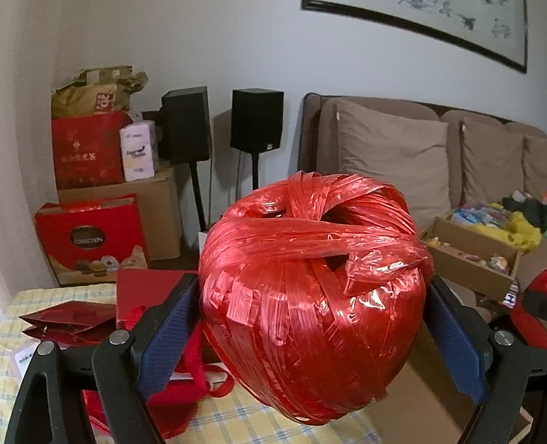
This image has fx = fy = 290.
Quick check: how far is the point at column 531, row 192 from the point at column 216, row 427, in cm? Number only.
183.8
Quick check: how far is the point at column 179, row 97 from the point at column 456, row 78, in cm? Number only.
140.7
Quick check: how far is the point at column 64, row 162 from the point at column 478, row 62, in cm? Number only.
201.7
